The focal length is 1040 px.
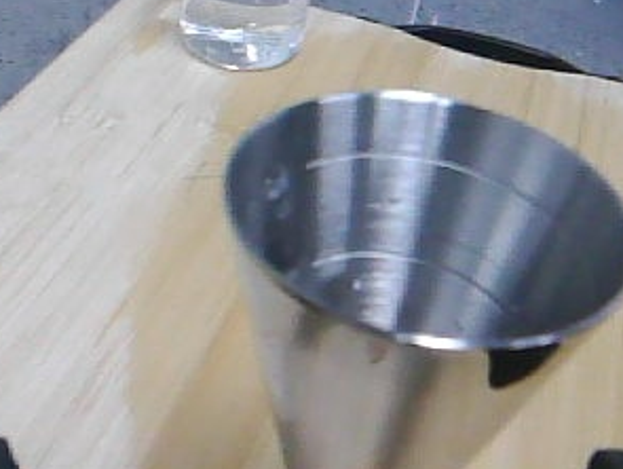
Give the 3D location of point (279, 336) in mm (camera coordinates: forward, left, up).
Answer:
(115, 3, -11)

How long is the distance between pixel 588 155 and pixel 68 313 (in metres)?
0.184

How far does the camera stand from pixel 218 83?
0.357m

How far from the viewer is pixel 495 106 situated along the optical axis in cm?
36.9

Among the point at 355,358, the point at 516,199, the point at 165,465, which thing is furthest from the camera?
the point at 165,465

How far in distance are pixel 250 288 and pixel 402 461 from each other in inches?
1.07

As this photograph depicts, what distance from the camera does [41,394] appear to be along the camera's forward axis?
9.45 inches

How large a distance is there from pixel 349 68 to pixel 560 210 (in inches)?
9.97

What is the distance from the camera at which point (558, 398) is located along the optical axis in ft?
0.855

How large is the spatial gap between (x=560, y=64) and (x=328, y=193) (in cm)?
30.2

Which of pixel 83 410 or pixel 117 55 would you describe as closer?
pixel 83 410

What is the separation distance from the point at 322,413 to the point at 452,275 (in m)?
0.032

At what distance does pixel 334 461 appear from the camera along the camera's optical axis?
12.6 cm

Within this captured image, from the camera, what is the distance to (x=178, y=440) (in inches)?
9.24

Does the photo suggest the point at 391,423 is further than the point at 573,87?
No

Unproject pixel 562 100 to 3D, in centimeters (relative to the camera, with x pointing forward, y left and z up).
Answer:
(37.9, -9.1, 4.9)

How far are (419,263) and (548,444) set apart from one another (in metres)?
0.123

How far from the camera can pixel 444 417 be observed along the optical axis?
0.112 meters

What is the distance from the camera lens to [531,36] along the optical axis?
1.508ft

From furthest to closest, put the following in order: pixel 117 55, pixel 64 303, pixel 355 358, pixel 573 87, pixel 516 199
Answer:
pixel 573 87 → pixel 117 55 → pixel 64 303 → pixel 516 199 → pixel 355 358

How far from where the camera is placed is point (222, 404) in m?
0.245

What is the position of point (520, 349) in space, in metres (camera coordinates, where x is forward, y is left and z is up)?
(0.103, -0.021, -0.011)
